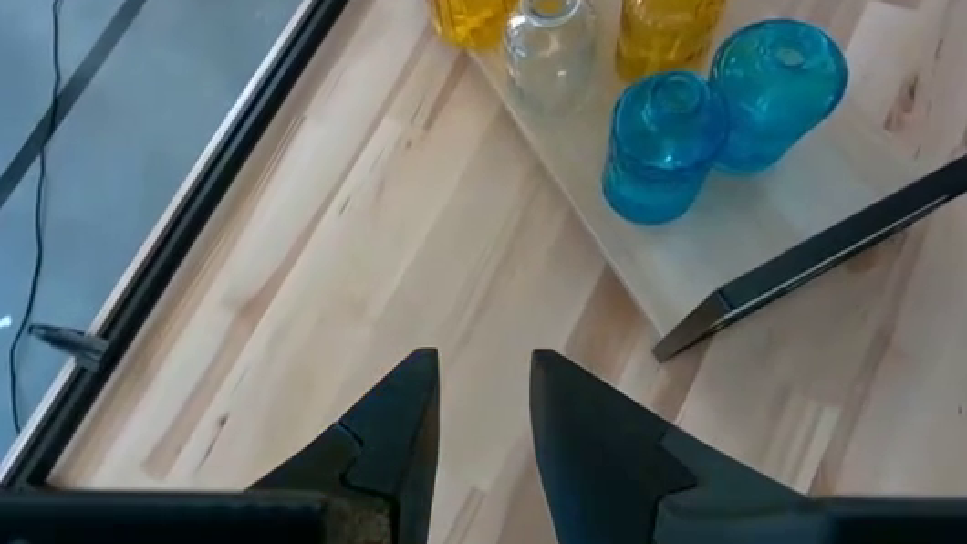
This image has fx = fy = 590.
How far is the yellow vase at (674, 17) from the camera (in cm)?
37.1
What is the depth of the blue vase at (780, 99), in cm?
32.8
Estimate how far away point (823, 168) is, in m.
0.382
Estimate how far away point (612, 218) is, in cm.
40.1
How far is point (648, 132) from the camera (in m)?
0.314
